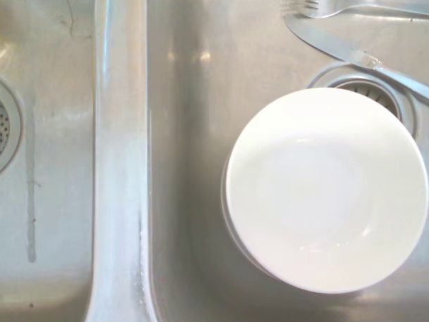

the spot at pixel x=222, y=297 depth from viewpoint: 41.2 cm
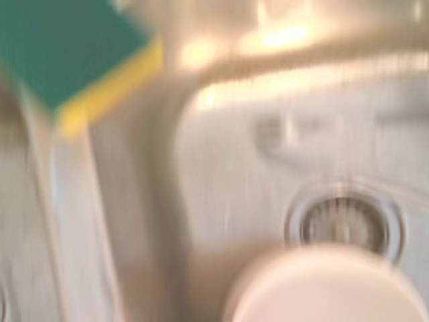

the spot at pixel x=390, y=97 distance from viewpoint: 34.2 cm
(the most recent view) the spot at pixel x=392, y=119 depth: 34.3 cm
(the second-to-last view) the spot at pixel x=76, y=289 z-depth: 42.3 cm
